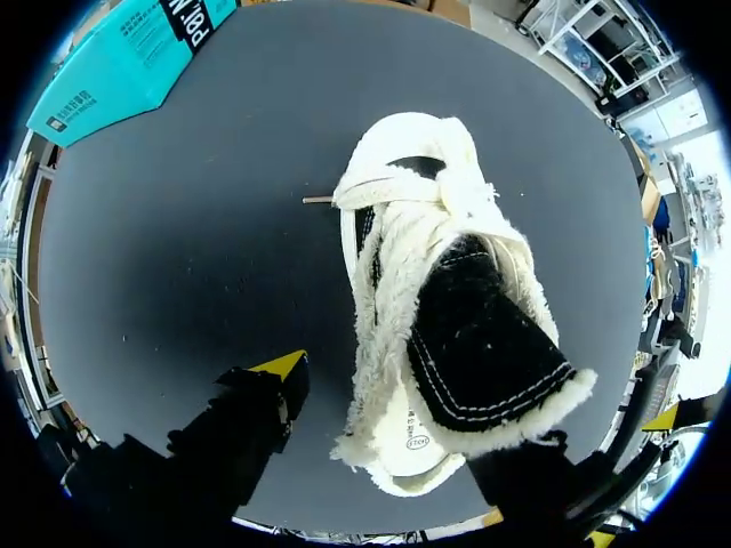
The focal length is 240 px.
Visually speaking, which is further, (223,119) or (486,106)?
(486,106)

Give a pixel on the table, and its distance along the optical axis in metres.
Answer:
(173, 228), 0.145 metres

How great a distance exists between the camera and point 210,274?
0.149m

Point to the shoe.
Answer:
(390, 228)

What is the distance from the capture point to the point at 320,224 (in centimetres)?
16.0

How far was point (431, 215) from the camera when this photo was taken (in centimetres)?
8.1

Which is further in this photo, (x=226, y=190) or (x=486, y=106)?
(x=486, y=106)

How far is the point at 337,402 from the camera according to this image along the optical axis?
15.7 centimetres

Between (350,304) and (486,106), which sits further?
(486,106)

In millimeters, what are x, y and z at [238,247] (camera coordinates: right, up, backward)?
(-91, 15, -152)

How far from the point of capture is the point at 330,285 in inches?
6.27

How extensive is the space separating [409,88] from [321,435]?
1.003 ft

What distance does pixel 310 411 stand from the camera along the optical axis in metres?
0.154

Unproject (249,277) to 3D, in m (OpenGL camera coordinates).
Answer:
(-0.081, -0.007, -0.153)

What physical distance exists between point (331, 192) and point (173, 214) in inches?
5.28

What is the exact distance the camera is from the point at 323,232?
0.160m

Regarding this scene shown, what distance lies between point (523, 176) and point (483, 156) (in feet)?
0.159

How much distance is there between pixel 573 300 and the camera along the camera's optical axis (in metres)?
0.189

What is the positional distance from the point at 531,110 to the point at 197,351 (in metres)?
0.421
